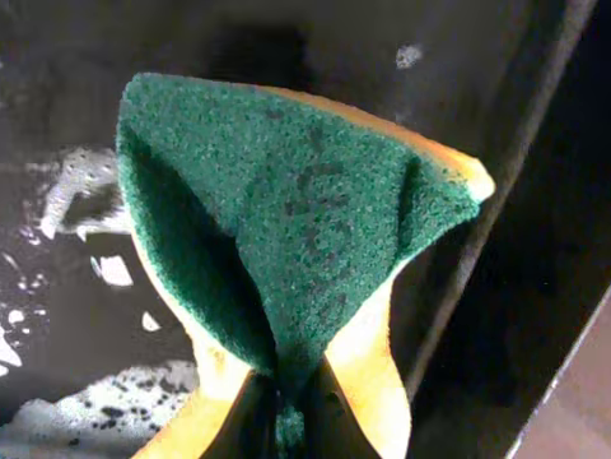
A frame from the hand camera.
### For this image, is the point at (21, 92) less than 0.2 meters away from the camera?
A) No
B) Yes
B) Yes

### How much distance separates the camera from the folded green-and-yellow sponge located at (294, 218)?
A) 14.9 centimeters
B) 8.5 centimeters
B) 8.5 centimeters

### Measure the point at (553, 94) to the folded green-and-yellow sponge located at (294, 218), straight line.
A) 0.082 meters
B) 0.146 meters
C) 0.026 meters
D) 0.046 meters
A) 0.082 meters

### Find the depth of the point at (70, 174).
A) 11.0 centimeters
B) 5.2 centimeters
A) 11.0 centimeters

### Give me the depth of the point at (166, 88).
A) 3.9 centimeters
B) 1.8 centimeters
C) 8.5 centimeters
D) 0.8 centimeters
C) 8.5 centimeters

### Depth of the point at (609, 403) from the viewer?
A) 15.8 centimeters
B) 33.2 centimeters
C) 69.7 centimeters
A) 15.8 centimeters

